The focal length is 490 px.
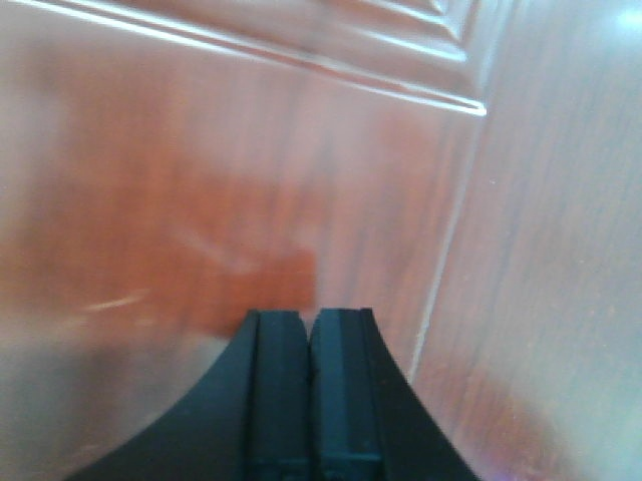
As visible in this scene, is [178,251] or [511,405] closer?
[178,251]

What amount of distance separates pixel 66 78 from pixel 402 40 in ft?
0.244

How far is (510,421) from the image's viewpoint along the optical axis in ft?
0.557

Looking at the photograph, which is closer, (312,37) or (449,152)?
(312,37)

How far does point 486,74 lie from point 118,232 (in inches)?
3.93

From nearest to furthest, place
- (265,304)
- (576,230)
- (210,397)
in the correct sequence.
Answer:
(210,397)
(265,304)
(576,230)

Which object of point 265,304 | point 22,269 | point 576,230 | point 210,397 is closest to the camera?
point 210,397

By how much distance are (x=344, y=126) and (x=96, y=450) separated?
0.098 meters

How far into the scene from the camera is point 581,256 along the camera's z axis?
16.3 centimetres

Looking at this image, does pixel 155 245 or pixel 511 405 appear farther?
pixel 511 405

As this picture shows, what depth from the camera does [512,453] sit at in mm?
174

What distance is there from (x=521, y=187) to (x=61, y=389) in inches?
5.16

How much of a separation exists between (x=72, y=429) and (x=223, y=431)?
66 mm

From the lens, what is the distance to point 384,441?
7.1 cm

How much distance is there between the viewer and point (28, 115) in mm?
94

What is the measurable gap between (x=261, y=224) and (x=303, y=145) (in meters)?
0.021

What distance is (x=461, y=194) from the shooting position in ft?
0.458

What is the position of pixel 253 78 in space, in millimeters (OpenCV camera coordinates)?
(-12, -31, 109)

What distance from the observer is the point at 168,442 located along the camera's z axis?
65 millimetres

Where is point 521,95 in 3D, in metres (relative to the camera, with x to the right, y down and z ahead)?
(0.058, -0.034, 0.137)

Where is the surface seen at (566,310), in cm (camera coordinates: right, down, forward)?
(8.6, 3.1, 16.7)

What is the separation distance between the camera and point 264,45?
108 millimetres

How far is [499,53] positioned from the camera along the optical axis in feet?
0.429
